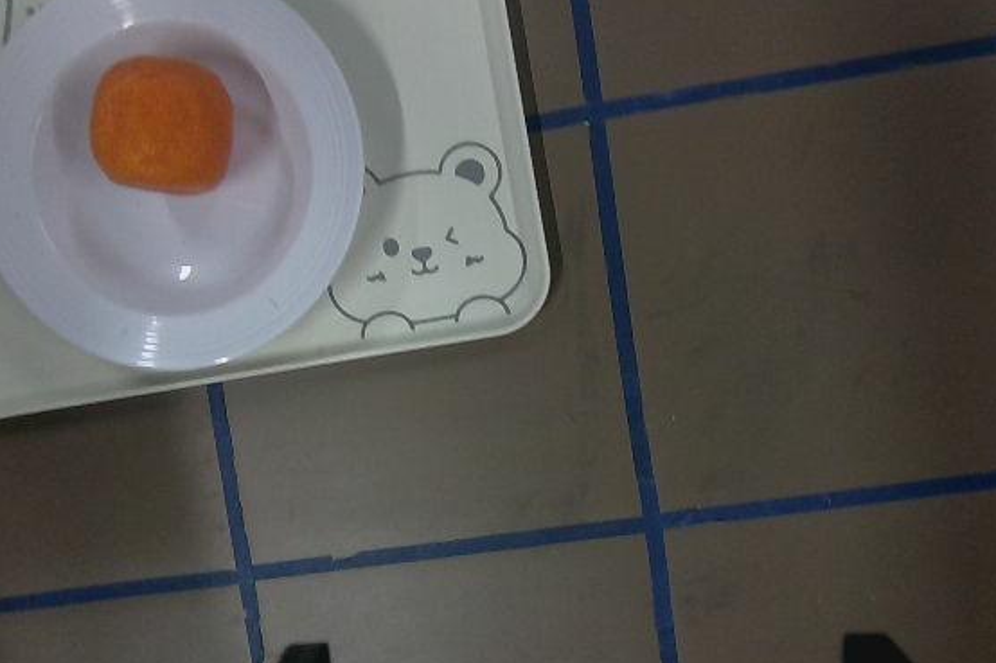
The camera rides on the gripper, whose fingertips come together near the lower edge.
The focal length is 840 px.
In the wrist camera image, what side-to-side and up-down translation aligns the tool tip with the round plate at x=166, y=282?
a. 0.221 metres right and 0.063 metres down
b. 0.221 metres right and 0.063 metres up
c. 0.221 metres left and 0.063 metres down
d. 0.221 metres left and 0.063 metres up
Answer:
d
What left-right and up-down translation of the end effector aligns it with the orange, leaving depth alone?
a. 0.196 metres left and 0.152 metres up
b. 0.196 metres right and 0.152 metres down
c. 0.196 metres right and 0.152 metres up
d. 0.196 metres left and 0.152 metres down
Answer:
a
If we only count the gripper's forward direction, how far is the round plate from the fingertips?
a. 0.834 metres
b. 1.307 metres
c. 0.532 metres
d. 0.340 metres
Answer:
d
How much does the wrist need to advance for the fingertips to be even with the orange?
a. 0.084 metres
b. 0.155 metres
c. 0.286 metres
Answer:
c
